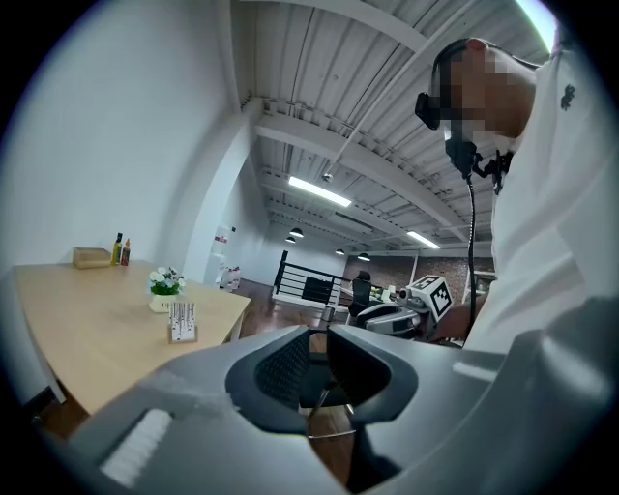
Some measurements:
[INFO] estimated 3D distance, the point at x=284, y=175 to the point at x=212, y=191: 224 centimeters.
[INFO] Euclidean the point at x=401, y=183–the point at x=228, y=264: 383 centimeters.
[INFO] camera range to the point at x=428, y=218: 309 centimeters.
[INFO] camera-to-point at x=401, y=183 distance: 207 centimeters.
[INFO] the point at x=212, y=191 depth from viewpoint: 130 centimeters.
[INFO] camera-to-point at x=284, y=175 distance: 319 centimeters.
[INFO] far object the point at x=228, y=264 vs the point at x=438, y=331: The point at x=228, y=264.
